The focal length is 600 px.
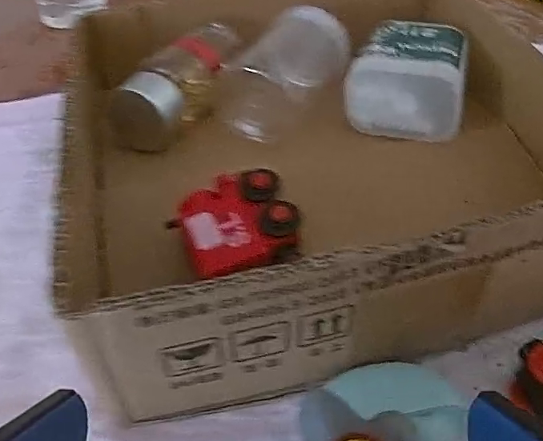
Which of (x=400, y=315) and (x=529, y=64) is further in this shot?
(x=529, y=64)

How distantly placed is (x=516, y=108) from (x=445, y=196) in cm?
8.2

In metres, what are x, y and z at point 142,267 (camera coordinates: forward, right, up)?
(0.267, -0.059, -0.021)

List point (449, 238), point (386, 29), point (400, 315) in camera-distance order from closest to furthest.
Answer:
point (449, 238)
point (400, 315)
point (386, 29)

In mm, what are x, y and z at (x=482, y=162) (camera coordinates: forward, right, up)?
(317, 117, 33)

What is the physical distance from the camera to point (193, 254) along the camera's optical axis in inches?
9.40

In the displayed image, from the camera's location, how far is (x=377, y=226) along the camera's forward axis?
287 mm

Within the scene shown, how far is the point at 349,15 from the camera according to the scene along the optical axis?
394 mm

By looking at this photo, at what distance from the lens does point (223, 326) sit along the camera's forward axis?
192 mm

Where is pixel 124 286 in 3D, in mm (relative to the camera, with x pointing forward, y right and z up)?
(259, -65, -29)

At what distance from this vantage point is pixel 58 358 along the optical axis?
0.805 ft

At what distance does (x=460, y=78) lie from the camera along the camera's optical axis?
30.9 centimetres

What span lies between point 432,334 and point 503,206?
10.0 cm

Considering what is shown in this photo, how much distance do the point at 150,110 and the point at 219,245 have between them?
10.2 centimetres

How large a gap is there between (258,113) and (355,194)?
0.070m

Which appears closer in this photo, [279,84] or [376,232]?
[376,232]

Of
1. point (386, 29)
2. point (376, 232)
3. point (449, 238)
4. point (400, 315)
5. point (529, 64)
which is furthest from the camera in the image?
point (386, 29)

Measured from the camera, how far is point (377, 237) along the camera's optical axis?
28.2 centimetres

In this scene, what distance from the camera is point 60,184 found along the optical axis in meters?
0.217

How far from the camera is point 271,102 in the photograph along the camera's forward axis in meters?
0.317

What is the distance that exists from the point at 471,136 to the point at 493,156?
0.78 inches

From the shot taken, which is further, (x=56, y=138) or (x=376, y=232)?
(x=56, y=138)

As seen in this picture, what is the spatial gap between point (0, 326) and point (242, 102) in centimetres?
17.0
